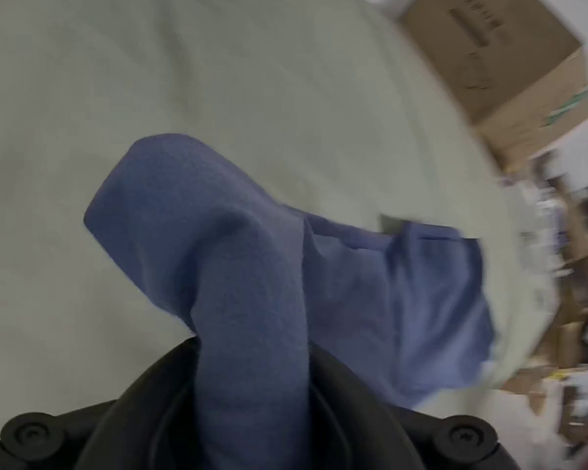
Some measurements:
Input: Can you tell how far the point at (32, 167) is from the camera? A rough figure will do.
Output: Its depth is about 13 cm.
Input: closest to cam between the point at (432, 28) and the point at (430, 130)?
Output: the point at (430, 130)
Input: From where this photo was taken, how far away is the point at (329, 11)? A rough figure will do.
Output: It's roughly 49 cm from the lens.
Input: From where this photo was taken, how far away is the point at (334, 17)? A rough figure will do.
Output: Around 48 cm.
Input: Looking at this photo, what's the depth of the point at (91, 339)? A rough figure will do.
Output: The camera is 13 cm from the point at (91, 339).
